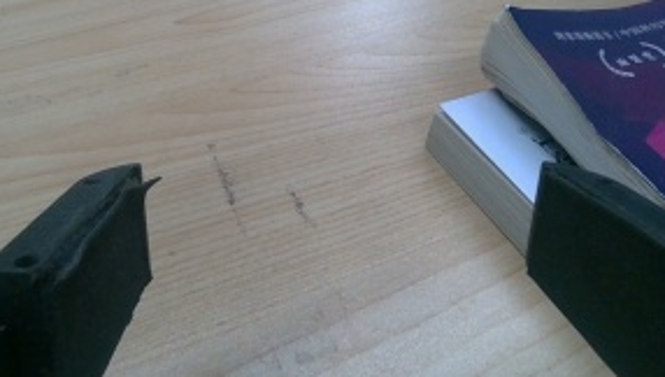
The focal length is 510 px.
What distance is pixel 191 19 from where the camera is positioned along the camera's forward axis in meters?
0.232

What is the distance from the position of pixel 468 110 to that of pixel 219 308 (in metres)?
0.105

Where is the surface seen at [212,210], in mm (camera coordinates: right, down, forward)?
(-41, 7, 169)

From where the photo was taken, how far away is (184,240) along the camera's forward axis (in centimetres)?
16.1

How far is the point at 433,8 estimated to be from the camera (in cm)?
25.1

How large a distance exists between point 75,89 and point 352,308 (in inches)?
5.59

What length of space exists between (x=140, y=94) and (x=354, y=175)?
3.70 inches

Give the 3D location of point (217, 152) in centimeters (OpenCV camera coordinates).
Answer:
(-4.3, -1.3, 18.4)

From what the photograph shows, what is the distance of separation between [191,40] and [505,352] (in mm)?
175

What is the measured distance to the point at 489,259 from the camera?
0.551ft

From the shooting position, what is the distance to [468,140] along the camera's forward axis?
0.565 feet

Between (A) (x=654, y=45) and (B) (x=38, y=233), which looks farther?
(A) (x=654, y=45)

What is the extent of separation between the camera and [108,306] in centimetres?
7.7

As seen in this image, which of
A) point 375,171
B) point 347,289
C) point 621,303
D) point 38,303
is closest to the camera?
point 38,303

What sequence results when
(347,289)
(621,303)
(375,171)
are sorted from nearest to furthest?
(621,303)
(347,289)
(375,171)

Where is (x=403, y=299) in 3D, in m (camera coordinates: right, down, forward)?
(0.021, 0.033, 0.157)

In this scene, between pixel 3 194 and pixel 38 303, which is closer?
pixel 38 303

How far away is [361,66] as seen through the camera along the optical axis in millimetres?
220

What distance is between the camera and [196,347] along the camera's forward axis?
0.464 ft

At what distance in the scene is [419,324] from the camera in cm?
15.2

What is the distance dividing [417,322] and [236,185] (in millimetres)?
75

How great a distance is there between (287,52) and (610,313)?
172 millimetres

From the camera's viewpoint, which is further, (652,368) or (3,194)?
(3,194)
